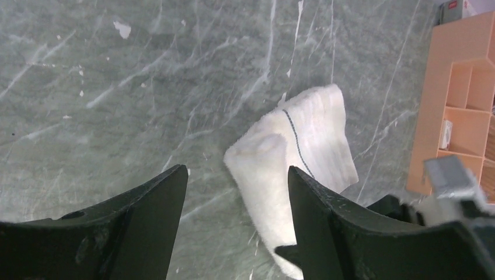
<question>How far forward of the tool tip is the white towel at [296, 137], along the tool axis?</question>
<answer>Approximately 4.2 in.</answer>
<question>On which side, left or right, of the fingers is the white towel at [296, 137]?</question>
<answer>The answer is right.</answer>
